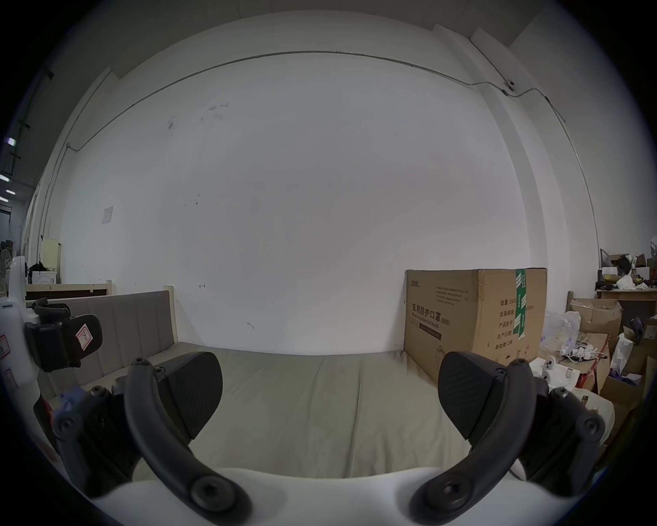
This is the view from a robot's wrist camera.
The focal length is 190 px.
Could you tell me how far apart the spot at pixel (363, 280) and the spot at pixel (209, 214) really are?
A: 1707 millimetres
B: 2796 millimetres
C: 1042 millimetres
=> C
Tell me the distance from the camera to the spot at pixel (363, 280).
A: 521 millimetres
B: 1091 millimetres
=> B
depth from camera for the spot at pixel (209, 214)
A: 1070 millimetres
B: 709 millimetres
C: 1615 millimetres
D: 2438 millimetres
=> A
